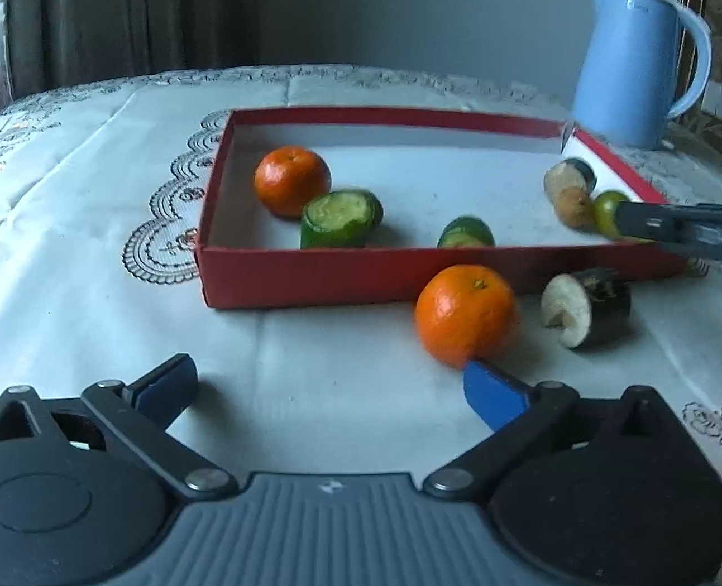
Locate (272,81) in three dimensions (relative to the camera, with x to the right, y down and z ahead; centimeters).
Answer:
(-11.1, -27.2, 47.8)

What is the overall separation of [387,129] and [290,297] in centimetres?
20.4

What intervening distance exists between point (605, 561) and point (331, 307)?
160mm

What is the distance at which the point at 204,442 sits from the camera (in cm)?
13.2

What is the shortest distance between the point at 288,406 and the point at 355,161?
8.30 inches

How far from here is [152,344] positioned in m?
0.162

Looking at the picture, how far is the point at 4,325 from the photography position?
0.493 feet

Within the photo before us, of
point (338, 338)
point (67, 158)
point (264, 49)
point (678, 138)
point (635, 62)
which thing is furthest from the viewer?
point (264, 49)

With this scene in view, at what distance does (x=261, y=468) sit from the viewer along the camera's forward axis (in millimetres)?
128

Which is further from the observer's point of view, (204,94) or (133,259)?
(204,94)

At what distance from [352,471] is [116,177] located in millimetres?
269

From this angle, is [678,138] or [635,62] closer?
[635,62]

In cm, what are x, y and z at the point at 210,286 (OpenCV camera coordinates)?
(-6.4, -0.2, 17.0)

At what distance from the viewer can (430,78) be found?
57.6 cm

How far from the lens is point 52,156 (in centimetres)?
29.4

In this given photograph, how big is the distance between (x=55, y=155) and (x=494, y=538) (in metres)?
0.421

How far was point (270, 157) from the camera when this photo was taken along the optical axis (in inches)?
8.92

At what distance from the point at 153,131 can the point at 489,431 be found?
14.65 inches

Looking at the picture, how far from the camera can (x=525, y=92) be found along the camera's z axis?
0.586m

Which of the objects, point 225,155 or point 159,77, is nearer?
point 225,155

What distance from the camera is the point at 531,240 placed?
249 millimetres

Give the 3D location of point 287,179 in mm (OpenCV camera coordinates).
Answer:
(-40, -62, 220)

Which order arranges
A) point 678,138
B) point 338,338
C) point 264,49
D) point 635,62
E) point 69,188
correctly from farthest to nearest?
point 264,49
point 678,138
point 635,62
point 69,188
point 338,338
